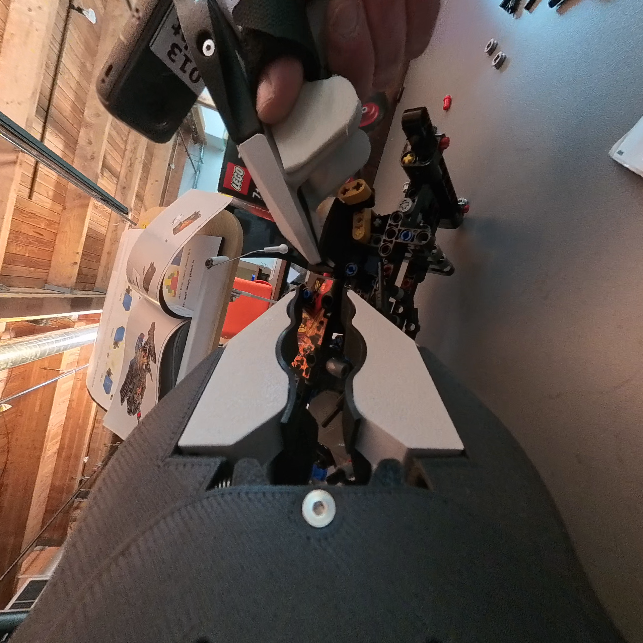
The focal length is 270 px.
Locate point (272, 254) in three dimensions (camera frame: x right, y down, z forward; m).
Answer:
(-0.060, -0.082, 0.330)

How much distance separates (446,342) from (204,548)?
0.168m

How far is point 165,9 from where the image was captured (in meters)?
0.148

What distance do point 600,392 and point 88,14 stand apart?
17.656 ft

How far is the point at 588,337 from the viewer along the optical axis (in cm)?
10.6

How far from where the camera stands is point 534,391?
0.393 ft

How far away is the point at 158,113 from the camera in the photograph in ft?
0.592

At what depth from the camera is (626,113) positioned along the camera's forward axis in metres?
0.111

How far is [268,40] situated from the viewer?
0.110 metres

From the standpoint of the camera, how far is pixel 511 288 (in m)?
0.141

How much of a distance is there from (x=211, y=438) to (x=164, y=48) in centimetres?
22.0

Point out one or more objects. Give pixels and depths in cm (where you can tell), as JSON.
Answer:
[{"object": "open instruction booklet", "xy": [156, 313]}, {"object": "orange flame panel", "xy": [306, 351], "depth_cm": 14.2}, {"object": "lego model", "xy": [400, 236], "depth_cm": 14.0}, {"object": "lego box", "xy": [240, 174]}, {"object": "red pin", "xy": [447, 101], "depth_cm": 23.2}]

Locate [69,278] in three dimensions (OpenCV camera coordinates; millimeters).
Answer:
(-3535, -604, 3784)

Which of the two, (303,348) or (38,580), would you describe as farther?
(38,580)

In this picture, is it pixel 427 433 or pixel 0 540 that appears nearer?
pixel 427 433

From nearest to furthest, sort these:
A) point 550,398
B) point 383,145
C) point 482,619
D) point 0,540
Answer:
1. point 482,619
2. point 550,398
3. point 383,145
4. point 0,540

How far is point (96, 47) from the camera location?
3.616 m

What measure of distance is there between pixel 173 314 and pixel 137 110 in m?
0.185
